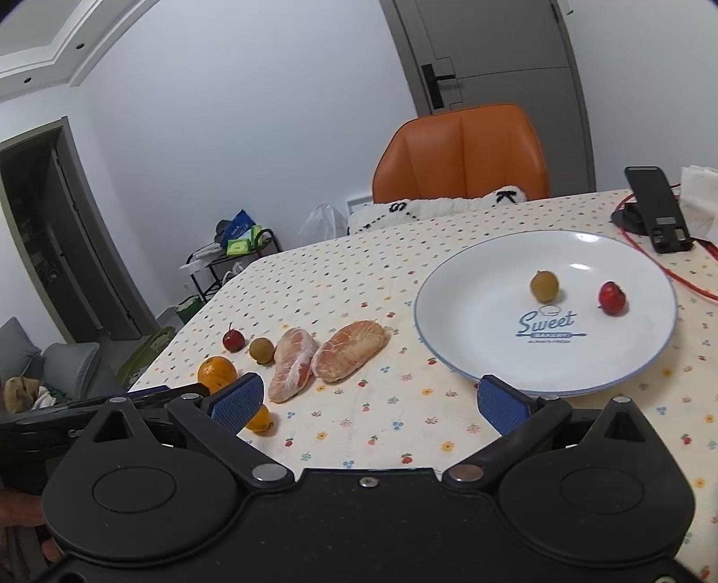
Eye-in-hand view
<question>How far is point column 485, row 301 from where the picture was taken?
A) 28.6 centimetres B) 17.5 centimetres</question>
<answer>A</answer>
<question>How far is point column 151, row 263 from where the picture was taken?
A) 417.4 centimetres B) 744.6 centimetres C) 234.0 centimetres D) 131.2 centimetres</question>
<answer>C</answer>
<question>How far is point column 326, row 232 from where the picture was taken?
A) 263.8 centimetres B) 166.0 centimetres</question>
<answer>B</answer>
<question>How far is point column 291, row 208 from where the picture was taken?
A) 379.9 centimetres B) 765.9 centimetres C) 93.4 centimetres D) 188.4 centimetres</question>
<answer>D</answer>
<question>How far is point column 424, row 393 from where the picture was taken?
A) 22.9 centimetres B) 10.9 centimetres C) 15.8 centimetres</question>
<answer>A</answer>
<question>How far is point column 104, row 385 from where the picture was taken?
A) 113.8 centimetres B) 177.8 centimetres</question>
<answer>A</answer>
